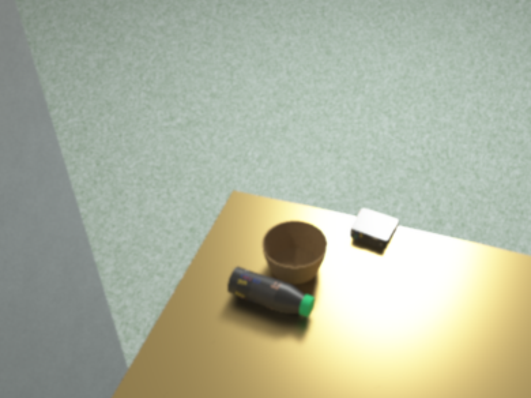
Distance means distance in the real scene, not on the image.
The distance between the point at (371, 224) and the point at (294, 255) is 136 millimetres.
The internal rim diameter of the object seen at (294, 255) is 98 millimetres.
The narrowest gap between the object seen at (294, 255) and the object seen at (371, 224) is 61 millimetres.
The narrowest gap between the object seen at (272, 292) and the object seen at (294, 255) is 14 millimetres.
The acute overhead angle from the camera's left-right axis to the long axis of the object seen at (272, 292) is 27 degrees.
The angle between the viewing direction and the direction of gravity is 48 degrees.
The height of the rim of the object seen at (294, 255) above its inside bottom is 49 millimetres.
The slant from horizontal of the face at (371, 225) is 1 degree.
